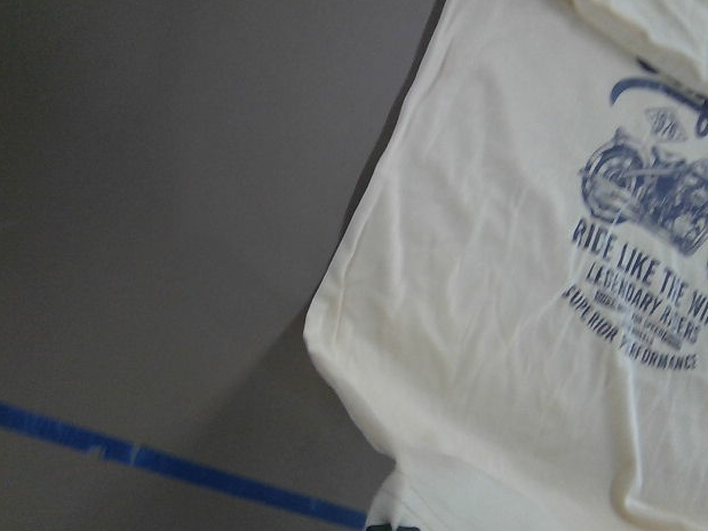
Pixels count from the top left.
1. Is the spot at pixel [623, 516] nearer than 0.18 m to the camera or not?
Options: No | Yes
No
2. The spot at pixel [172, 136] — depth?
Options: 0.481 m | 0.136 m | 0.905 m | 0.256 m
0.256 m
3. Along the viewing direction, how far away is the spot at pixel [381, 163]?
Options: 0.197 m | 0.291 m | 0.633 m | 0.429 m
0.291 m
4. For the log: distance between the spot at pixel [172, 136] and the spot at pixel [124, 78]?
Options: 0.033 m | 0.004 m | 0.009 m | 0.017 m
0.033 m
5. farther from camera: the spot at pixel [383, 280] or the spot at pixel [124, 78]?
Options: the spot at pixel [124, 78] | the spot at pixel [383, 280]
the spot at pixel [383, 280]
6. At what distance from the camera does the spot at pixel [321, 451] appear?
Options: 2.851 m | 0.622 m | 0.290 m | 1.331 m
0.290 m
